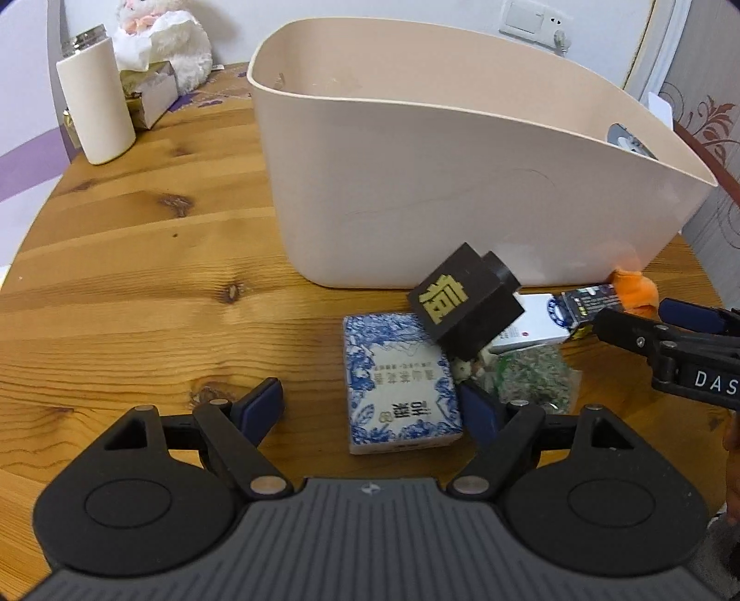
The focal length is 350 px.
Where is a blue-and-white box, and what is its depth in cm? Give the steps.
Location: (399, 383)
Opposite edges: (346, 386), (452, 376)
Size in pixels = sqrt((452 - 346)^2 + (386 - 376)^2) = 106 px
Actual size: about 4.7 cm
Depth = focal length * actual size / size in pixels = 350 * 4.7 / 106 = 15.5 cm
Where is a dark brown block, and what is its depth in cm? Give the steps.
Location: (465, 307)
Opposite edges: (429, 337), (506, 266)
Size in pixels = sqrt((506 - 429)^2 + (337 - 266)^2) = 105 px
Actual size: about 4.6 cm
Depth = focal length * actual size / size in pixels = 350 * 4.6 / 105 = 15.3 cm
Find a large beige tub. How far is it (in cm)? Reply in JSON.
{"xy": [416, 184], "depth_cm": 12.5}
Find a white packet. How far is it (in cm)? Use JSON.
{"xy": [536, 323], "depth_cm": 18.0}
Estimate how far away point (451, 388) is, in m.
0.15
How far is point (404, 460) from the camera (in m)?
0.15
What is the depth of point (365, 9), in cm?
41.8
